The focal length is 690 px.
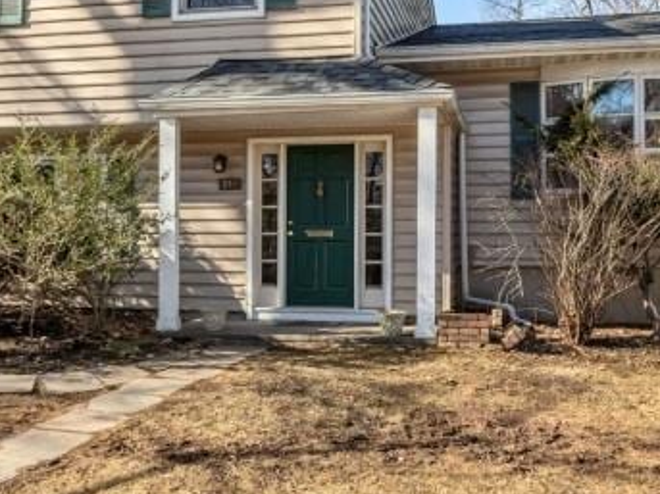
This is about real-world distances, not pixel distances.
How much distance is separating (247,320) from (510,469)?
5.20 metres

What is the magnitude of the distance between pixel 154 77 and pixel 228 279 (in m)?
2.67

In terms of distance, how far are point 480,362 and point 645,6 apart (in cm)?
1567

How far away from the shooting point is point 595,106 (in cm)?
827

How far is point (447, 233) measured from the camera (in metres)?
7.92

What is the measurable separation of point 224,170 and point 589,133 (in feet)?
14.1

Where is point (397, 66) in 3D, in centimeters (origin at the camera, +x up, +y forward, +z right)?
(226, 850, 85)

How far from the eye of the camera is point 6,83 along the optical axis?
354 inches

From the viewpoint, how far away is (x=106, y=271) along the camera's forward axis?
637 cm

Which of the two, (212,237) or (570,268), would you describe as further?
(212,237)

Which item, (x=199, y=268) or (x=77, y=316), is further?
(x=199, y=268)

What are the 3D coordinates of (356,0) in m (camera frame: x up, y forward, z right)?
(2.91, 8.02, 0.33)

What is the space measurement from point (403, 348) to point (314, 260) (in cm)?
197

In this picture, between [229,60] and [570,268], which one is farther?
[229,60]

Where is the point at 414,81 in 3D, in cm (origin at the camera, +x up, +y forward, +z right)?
(173, 709, 89)

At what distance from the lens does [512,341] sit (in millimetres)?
6578

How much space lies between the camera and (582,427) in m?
4.26

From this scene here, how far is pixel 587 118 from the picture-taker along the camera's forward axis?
7.52 metres

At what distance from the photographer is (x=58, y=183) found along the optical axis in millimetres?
6106

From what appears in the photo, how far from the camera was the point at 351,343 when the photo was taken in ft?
23.1

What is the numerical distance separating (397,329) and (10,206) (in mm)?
3861
